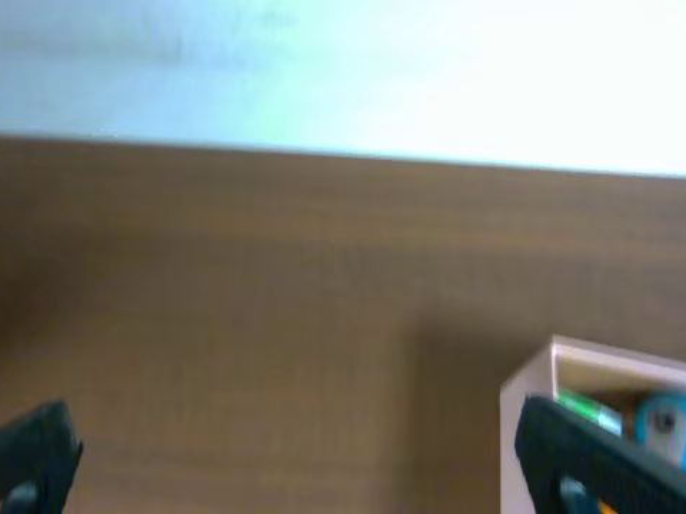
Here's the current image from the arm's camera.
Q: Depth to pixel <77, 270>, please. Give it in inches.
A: 17.9 inches
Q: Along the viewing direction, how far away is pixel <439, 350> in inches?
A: 17.4 inches
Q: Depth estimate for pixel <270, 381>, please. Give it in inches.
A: 16.0 inches
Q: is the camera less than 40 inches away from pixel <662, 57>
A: Yes
